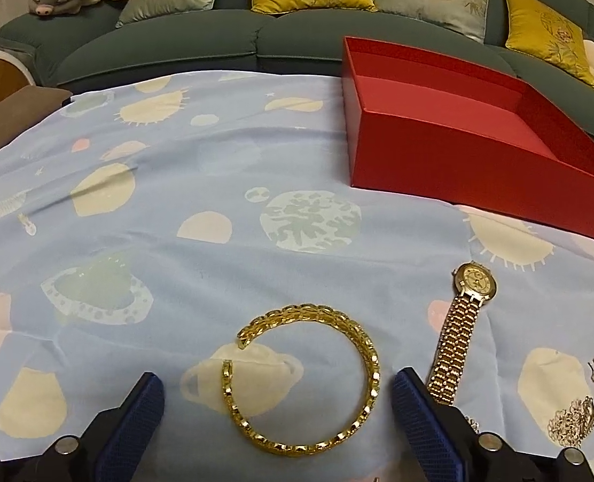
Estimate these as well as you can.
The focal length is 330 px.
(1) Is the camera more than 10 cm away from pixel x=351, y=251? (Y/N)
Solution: Y.
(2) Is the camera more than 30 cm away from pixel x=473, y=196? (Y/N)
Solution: N.
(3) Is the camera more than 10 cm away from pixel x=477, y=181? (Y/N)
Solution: Y.
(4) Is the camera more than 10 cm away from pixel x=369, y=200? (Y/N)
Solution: Y.
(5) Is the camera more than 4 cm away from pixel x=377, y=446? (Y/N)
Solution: Y.
